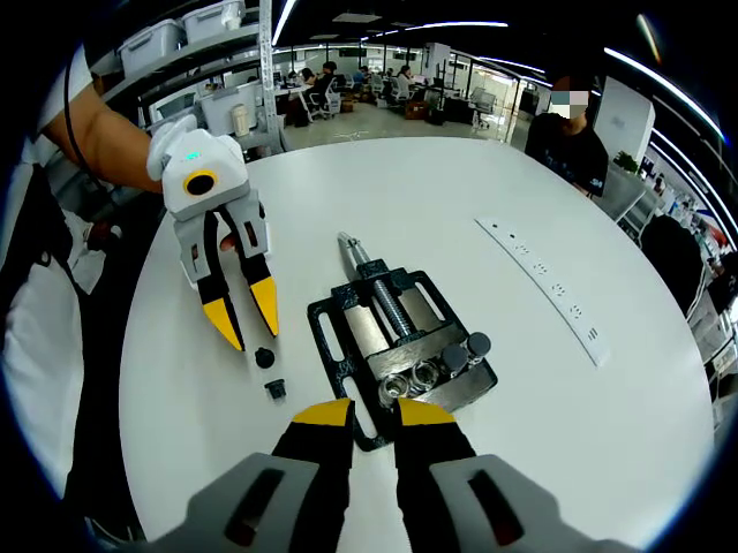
What's the distance from my viewpoint to the spot at <323, 135>? Reply in plain English.
Answer: 110.2 inches from the camera.
At what distance from the camera does the white ruler strip seen at <542, 278> appear? Reply in plain English.
Answer: Depth: 11.3 inches.
What is the depth value of the spot at <464, 93>? Reply in plain English.
Answer: It's roughly 143.0 inches from the lens.
Say the depth of the spot at <454, 361>. Reply in plain English.
Answer: It's 6.0 inches away.
Estimate the true distance between the white ruler strip seen at <542, 278> and the spot at <281, 161>. Reply in plain English.
Answer: Roughly 23.3 inches in a straight line.
Estimate how far from the lens the spot at <498, 228> is. Reply in plain English.
Answer: That's 14.0 inches.
Estimate the distance from the camera to the spot at <281, 161>. Reply in plain English.
Answer: The depth is 20.2 inches.
